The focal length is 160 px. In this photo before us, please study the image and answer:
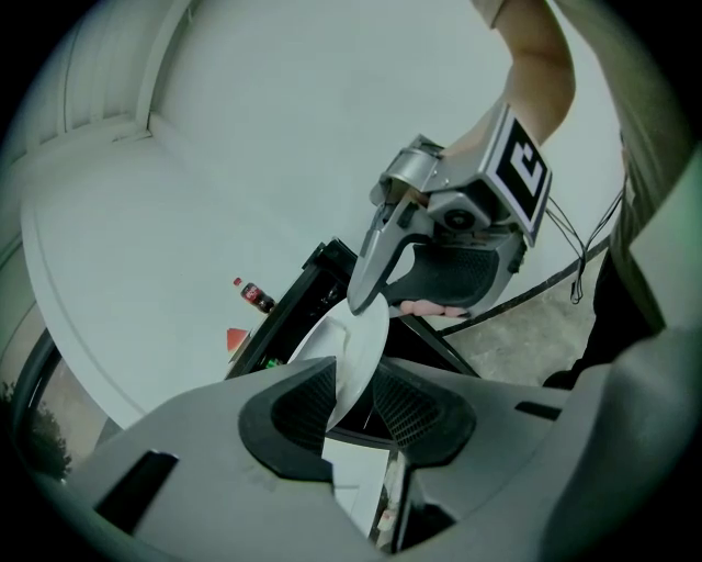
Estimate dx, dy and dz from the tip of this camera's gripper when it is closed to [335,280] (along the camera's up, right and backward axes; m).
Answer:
(0.052, -0.061, -0.331)

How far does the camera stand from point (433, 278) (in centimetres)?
11.5

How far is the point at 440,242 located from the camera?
4.70 inches

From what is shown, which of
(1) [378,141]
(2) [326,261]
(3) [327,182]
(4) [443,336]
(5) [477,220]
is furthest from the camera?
(4) [443,336]

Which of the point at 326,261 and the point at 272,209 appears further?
the point at 272,209

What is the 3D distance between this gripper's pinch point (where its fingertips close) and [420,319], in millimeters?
446

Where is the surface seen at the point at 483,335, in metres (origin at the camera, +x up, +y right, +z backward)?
(-0.352, 0.810, -0.869)

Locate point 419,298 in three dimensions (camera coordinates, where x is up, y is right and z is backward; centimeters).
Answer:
(-1.3, 4.5, -11.2)

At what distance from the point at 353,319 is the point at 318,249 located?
29.0cm

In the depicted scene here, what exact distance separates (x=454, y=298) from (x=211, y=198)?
1.023 meters

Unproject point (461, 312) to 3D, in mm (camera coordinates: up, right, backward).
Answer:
(-21, 67, -94)

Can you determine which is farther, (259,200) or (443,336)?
(443,336)

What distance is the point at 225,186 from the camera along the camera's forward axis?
683 mm

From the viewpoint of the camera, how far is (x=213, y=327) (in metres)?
0.428

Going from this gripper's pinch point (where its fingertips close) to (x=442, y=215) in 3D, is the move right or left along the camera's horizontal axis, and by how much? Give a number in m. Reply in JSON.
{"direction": "right", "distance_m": 0.039}

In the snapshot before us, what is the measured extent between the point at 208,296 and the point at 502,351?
4.579 ft

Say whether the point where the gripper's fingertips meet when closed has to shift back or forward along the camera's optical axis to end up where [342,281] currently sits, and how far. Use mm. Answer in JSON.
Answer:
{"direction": "forward", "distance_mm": 325}

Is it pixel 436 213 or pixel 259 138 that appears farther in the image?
pixel 259 138

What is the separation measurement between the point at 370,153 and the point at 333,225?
33.7 centimetres

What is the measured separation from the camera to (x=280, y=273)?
69.6 cm

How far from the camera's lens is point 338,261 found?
40.2 centimetres

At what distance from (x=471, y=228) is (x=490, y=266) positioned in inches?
0.97

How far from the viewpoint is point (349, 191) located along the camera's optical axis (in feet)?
2.061

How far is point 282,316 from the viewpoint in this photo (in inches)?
12.73

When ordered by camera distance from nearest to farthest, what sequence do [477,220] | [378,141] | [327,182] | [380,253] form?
[477,220], [380,253], [378,141], [327,182]

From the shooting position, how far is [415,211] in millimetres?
105

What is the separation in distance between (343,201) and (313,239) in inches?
9.77
